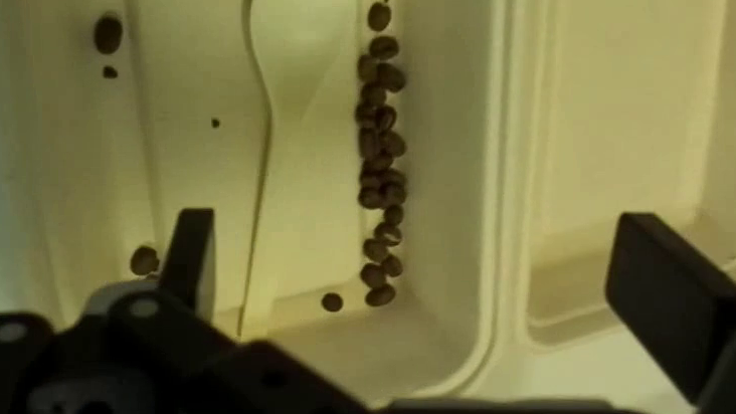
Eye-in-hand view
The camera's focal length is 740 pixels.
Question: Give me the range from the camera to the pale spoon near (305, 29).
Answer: 247 millimeters

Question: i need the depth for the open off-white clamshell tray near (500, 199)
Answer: 277 millimeters

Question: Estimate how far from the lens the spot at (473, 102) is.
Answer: 264 millimeters

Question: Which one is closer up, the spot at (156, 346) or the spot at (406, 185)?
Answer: the spot at (156, 346)

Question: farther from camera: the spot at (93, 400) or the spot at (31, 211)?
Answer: the spot at (31, 211)

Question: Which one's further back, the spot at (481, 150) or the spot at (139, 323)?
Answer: the spot at (481, 150)

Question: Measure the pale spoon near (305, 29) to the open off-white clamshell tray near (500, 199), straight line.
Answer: 94 millimeters

